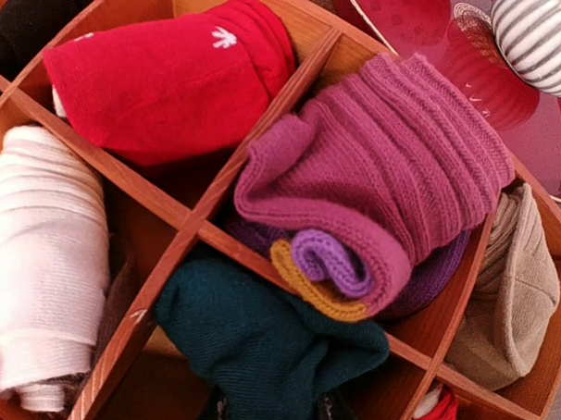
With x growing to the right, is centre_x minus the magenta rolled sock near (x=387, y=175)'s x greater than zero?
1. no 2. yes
1
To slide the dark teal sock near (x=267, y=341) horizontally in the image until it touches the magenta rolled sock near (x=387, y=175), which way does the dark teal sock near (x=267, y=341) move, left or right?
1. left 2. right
2
